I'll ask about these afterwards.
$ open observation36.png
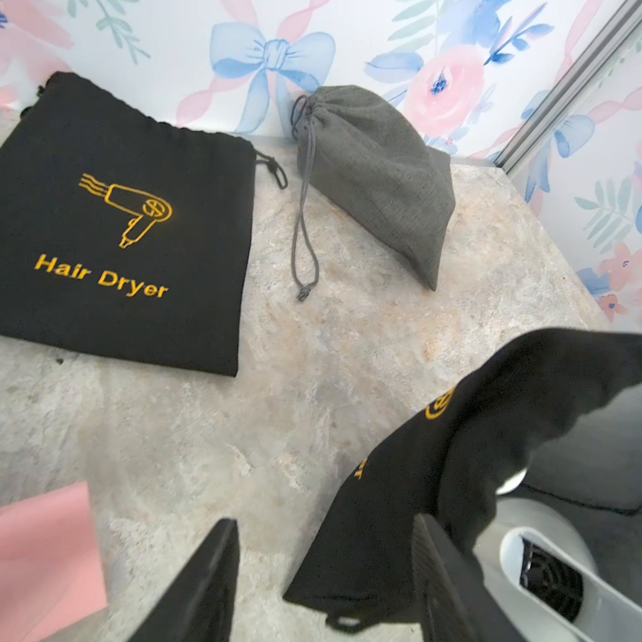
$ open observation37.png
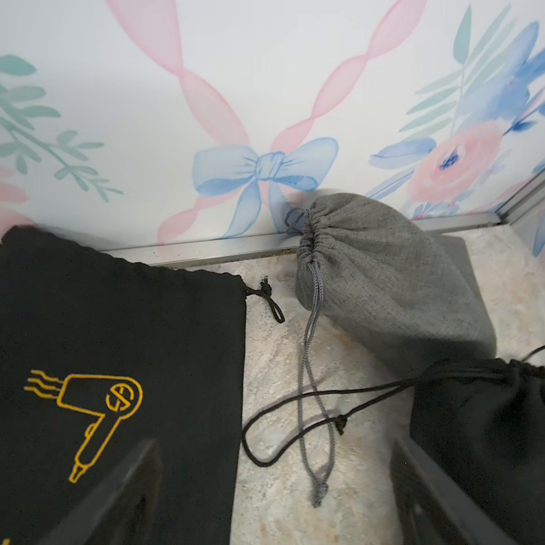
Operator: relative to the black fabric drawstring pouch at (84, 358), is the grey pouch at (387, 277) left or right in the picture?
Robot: right
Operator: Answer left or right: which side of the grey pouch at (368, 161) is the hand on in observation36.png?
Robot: left
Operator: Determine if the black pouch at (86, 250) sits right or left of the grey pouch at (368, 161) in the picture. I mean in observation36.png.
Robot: left
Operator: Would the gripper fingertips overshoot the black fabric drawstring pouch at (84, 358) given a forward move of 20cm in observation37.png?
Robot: yes
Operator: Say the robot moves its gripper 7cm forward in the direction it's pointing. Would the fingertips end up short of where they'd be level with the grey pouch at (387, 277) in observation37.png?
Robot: yes
